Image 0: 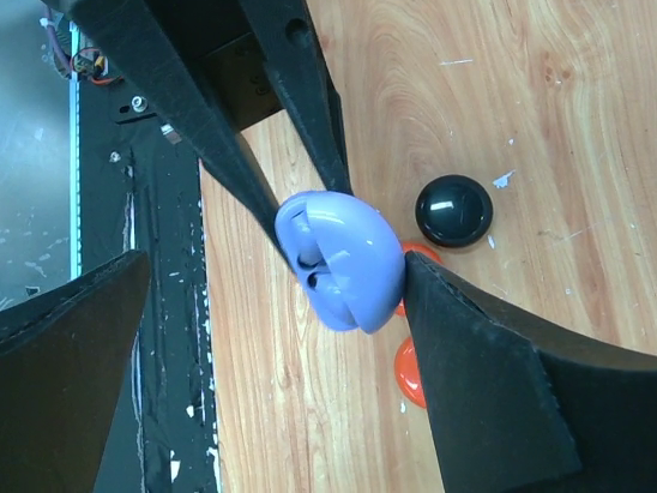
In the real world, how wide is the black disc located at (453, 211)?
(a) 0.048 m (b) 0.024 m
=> a
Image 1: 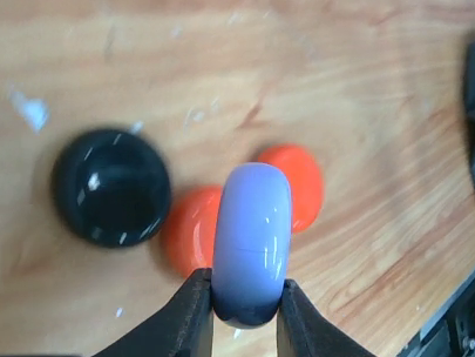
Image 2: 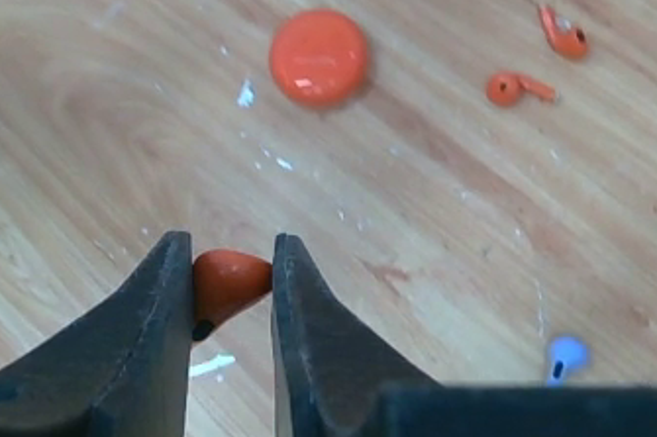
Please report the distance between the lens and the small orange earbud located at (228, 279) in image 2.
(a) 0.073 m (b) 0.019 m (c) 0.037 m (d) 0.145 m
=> d
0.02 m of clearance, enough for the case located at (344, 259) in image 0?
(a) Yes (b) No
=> b
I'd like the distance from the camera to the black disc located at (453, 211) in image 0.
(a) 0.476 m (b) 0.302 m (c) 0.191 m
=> b
